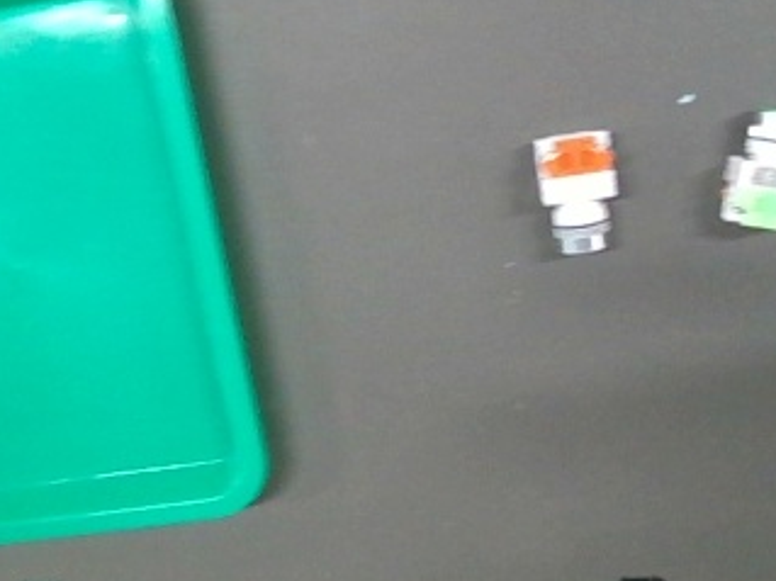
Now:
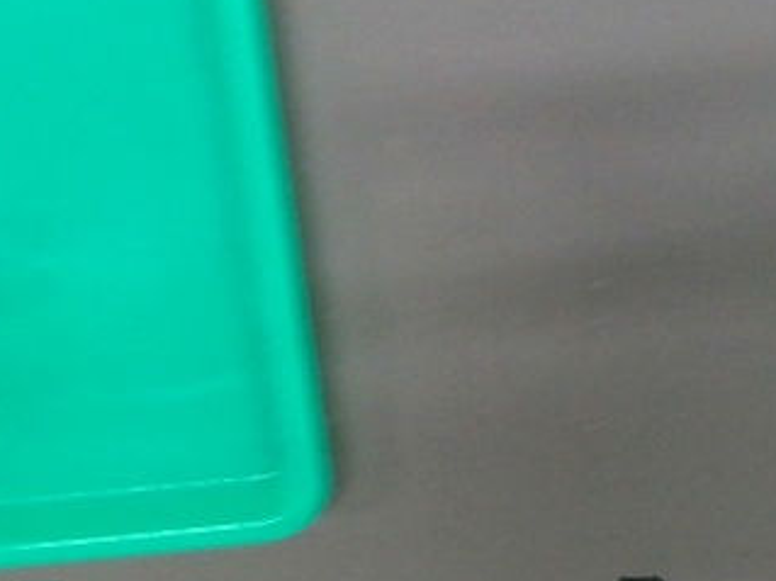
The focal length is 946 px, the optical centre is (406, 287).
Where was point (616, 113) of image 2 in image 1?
[503, 105]
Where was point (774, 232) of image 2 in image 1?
[667, 208]
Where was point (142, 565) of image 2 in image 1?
[118, 552]
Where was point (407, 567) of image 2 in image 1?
[360, 552]
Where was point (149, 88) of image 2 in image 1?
[100, 109]
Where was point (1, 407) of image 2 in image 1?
out of view
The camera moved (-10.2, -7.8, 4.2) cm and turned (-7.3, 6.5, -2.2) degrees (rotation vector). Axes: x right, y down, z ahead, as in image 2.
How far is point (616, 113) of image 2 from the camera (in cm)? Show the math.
Match in image 1: (503, 105)
Lens distortion: small
With the camera's turn undone = (503, 105) rotated by (7.3, -6.5, 2.2) degrees = (406, -21)
Parallax in x = 406 − 616 = -210 px
Pixels from centre = 406 − 406 = 0 px
Depth = (focal length × move right − pixels from centre × move ahead) ÷ parallax = (946 × (-10.2) − 0 × 4.2) ÷ (-210) = (-9649.2 − 0) ÷ (-210) = -9649.2 ÷ (-210) = 45.9 cm
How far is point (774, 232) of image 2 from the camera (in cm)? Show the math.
Match in image 1: (667, 208)
Lens distortion: small
With the camera's turn undone = (667, 208) rotated by (7.3, -6.5, 2.2) degrees = (563, 96)
Parallax in x = 563 − 774 = -211 px
Pixels from centre = 563 − 406 = 157 px
Depth = (focal length × move right − pixels from centre × move ahead) ÷ parallax = (946 × (-10.2) − 157 × 4.2) ÷ (-211) = (-9649.2 − 659.4) ÷ (-211) = -10308.6 ÷ (-211) = 48.9 cm
